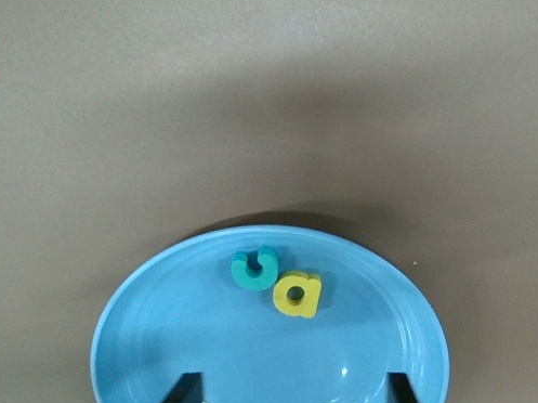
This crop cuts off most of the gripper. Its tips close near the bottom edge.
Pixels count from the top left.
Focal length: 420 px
The blue plate at (x=167, y=335) lies roughly 11 cm from the fingertips.
